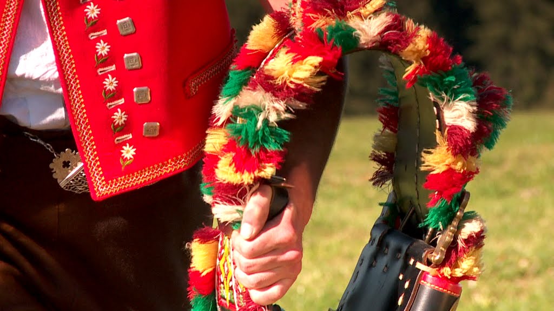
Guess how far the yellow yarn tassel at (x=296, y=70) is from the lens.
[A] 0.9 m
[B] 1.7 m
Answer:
B
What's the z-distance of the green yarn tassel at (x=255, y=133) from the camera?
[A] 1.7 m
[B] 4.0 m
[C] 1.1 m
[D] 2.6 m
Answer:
A
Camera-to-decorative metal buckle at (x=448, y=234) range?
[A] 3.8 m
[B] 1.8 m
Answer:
B
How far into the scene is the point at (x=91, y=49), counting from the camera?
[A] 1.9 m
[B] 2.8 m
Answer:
A
